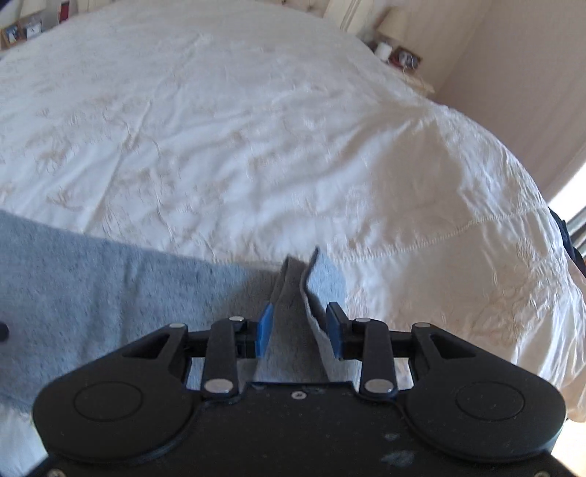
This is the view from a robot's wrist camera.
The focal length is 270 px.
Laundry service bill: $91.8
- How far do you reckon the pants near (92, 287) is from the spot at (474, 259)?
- About 45.2 centimetres.
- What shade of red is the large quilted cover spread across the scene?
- It isn't red; it's white or cream.
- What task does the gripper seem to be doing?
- It seems to be handling or folding a grey garment on a bed.
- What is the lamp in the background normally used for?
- Lighting a room
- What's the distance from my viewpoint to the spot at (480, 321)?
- About 26.6 centimetres.
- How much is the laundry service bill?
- $91.8
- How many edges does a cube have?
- 12 edges
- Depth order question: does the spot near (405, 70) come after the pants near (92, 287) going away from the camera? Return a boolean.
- True
